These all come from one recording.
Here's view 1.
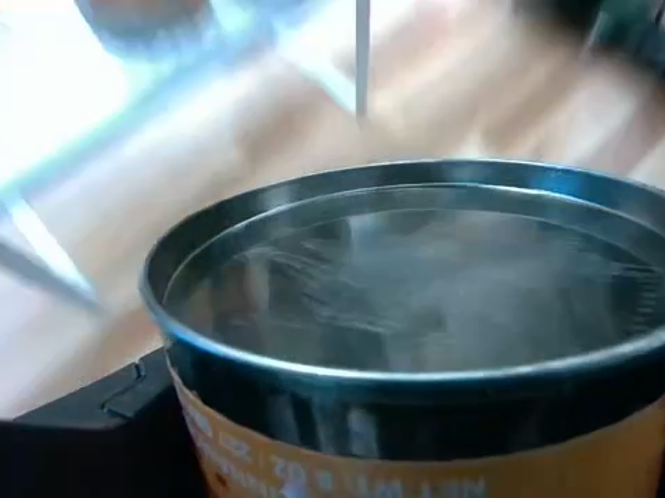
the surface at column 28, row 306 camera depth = 14.8in
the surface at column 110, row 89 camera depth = 10.1in
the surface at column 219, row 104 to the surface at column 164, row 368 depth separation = 14.5in
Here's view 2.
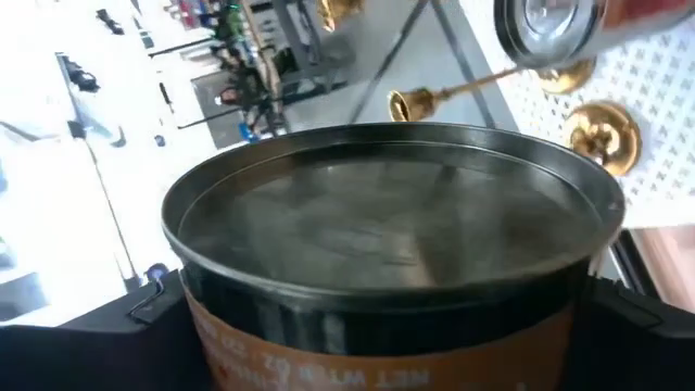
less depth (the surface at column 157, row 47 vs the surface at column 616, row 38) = the surface at column 616, row 38
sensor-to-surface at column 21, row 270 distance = 113.7in
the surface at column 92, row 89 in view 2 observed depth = 114.5in
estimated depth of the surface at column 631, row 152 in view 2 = 10.6in
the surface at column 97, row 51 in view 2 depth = 113.1in
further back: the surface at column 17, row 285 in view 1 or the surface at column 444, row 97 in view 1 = the surface at column 444, row 97 in view 1
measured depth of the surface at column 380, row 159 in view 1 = 16.4in
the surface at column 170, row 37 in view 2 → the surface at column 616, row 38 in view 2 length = 134.3in
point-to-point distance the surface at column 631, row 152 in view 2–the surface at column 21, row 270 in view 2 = 157.1in
